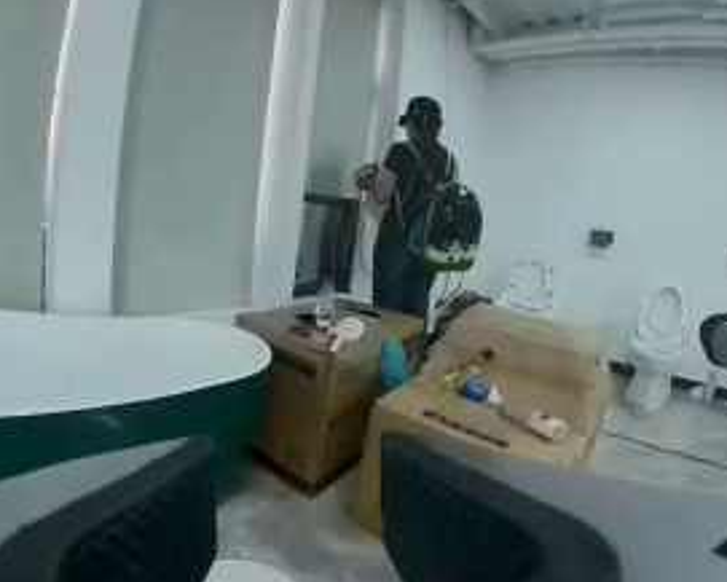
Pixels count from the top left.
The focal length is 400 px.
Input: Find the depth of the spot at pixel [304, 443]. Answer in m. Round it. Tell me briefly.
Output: Estimated at 1.3 m.
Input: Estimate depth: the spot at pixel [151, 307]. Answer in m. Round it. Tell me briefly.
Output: Around 1.6 m.
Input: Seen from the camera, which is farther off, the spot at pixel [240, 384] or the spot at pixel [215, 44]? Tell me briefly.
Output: The more distant is the spot at pixel [215, 44].
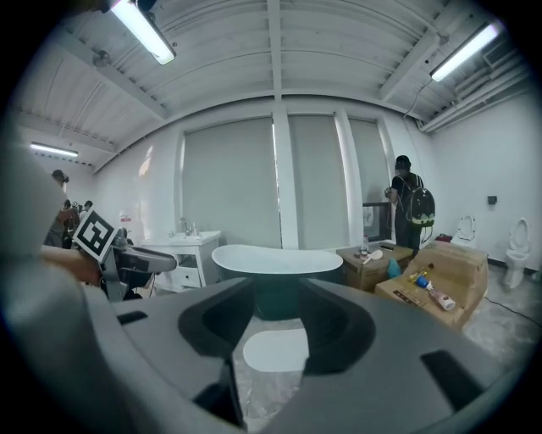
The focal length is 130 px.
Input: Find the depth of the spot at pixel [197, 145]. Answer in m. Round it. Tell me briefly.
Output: Estimated at 1.8 m.
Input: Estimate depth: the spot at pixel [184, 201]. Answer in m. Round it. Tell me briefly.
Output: Around 1.8 m.
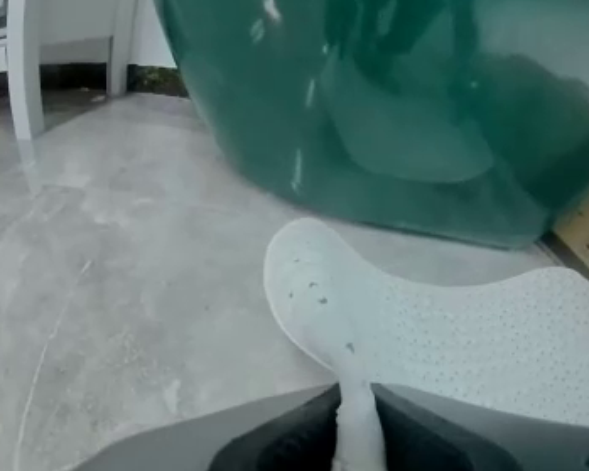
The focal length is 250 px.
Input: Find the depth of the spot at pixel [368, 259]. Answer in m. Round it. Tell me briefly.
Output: Estimated at 0.4 m.
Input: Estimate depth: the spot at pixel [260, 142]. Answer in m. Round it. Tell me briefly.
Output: Around 0.4 m.
